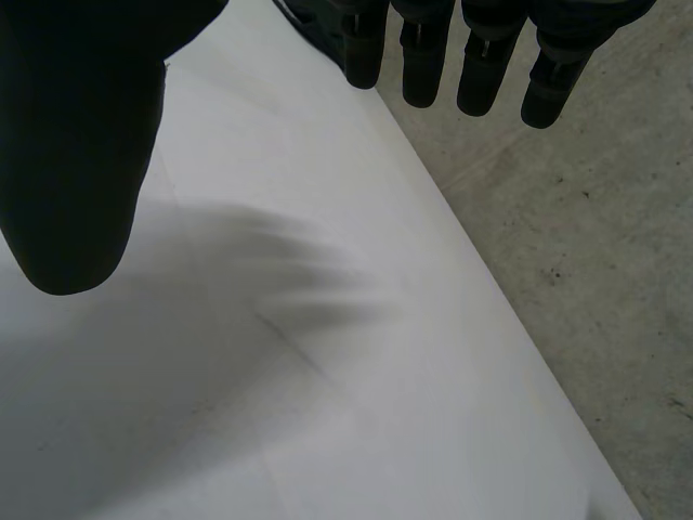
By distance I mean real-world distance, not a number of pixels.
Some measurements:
distance the point at (611, 197) to the point at (351, 257): 0.46 m
the point at (662, 308) behind the point at (389, 235) (depth): 0.15 m
the point at (611, 197) range from camera: 0.57 m
the point at (351, 257) camera depth: 0.29 m
viewer distance to the point at (526, 372): 0.48 m
